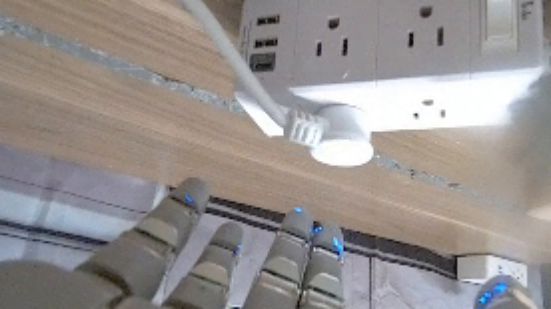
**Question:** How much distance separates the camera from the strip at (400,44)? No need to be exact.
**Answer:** roughly 21cm

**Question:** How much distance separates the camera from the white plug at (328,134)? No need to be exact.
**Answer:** roughly 22cm

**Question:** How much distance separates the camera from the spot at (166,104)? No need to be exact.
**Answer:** roughly 37cm

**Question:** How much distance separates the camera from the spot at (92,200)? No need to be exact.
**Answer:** roughly 54cm

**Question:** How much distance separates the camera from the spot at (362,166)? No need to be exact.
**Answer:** roughly 44cm

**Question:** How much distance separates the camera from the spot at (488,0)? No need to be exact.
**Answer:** roughly 20cm

